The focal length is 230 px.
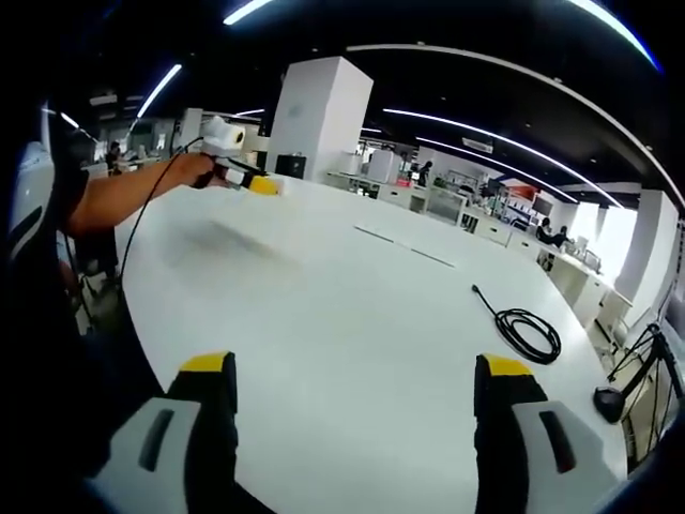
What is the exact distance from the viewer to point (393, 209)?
3.511ft

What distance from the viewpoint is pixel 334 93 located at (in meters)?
2.373

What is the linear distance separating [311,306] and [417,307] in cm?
16.0

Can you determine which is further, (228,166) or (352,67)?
(352,67)

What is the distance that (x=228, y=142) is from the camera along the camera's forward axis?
32.4 cm

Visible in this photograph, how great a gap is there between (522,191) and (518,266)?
6.185 metres

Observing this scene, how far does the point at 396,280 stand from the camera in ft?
1.320

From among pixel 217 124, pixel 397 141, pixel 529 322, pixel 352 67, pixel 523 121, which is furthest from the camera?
pixel 397 141

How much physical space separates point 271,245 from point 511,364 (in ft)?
1.377

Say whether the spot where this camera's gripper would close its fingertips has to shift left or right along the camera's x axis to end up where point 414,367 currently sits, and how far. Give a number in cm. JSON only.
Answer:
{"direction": "right", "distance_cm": 5.4}

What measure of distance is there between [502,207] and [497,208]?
12.81 inches

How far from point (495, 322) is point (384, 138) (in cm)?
592.8

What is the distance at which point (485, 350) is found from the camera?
0.257 m

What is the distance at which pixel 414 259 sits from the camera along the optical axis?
51.4cm

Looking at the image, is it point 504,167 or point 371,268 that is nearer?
point 371,268

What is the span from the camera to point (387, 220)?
821mm

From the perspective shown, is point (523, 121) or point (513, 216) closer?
point (523, 121)

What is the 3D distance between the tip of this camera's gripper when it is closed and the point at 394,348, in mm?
129

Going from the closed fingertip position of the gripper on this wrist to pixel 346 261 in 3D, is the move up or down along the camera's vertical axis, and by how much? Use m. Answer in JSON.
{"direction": "up", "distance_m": 0.046}

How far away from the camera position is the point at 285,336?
22.2 cm

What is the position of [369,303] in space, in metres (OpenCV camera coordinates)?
(0.021, 0.067, 0.317)

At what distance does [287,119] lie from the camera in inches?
104.28

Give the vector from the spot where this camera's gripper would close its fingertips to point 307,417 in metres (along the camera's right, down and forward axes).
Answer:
(-0.050, 0.074, 0.017)

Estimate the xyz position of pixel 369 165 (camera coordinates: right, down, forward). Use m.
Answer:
(0.171, -1.069, 2.479)

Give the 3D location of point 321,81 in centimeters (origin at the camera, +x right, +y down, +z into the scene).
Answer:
(-44.7, -232.7, 229.8)

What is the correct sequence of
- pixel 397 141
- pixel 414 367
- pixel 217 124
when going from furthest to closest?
pixel 397 141 → pixel 217 124 → pixel 414 367

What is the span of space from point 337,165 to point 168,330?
3.091 metres
